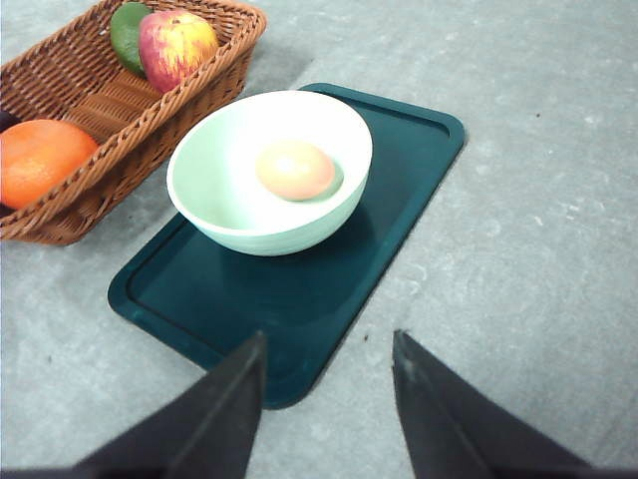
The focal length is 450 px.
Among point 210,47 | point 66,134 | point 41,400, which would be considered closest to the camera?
point 41,400

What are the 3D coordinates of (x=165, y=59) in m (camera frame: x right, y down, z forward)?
(-0.135, -0.149, 0.378)

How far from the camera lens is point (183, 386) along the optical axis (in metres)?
0.273

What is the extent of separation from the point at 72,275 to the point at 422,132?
11.53 inches

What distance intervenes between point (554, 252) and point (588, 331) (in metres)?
0.055

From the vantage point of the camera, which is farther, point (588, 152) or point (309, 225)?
point (588, 152)

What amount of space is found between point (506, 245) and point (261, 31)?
10.74 inches

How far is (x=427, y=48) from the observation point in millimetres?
448

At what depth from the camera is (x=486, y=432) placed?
76 mm

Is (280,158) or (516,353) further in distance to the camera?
(280,158)

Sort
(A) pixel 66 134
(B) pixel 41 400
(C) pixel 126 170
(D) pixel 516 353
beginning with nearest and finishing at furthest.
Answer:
(D) pixel 516 353 → (B) pixel 41 400 → (A) pixel 66 134 → (C) pixel 126 170

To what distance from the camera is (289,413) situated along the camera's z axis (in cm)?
25.6

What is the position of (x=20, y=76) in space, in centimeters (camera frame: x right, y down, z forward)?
(-27.2, -14.4, 40.0)

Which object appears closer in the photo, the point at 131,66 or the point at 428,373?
the point at 428,373

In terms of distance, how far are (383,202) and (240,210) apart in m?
0.106

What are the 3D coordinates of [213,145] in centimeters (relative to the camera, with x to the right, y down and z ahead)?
(-8.2, -6.8, 32.7)

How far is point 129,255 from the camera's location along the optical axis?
34.0cm

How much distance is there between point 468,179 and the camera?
34.1 centimetres

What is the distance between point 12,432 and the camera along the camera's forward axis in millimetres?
269

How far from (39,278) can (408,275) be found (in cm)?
27.1

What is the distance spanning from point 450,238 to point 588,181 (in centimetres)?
11.1

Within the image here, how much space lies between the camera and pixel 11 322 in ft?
1.040

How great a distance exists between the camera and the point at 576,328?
0.864 ft
